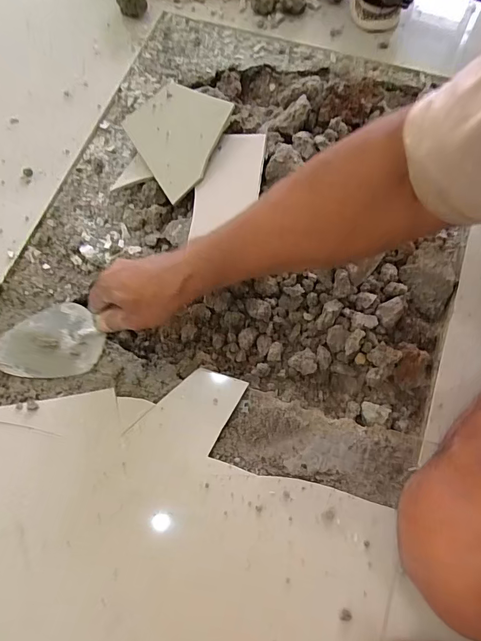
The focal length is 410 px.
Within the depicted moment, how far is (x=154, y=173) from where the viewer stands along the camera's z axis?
0.625 meters

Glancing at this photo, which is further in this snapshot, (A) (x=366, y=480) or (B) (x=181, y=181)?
(B) (x=181, y=181)

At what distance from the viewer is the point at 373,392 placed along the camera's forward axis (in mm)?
539

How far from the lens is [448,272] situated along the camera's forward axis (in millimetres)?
550

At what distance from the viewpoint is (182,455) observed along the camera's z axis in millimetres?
486

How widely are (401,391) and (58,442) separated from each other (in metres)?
0.443

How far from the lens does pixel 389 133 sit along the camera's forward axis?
317 millimetres

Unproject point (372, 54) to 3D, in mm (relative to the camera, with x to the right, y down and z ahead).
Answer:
(229, -442, 740)

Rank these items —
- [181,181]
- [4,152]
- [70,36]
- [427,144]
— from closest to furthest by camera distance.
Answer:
[427,144]
[181,181]
[4,152]
[70,36]

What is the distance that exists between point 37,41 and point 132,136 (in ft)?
0.980

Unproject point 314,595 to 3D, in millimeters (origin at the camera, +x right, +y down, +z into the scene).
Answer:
(82, 304, 411)

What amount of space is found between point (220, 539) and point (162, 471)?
0.341 feet

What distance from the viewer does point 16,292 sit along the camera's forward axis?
59.8cm

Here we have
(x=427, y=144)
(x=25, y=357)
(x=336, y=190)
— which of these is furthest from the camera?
(x=25, y=357)

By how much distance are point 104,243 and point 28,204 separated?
0.132m

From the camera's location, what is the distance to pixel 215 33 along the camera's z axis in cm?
78.7

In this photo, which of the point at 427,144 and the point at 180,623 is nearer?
the point at 427,144

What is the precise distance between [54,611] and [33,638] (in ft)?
0.098

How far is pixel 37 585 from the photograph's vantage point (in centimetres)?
43.9

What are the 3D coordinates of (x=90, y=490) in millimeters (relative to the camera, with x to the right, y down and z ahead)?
(-176, 204, 476)

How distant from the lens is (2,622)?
423 mm

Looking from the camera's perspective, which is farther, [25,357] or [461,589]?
[25,357]

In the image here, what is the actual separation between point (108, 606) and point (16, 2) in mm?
979
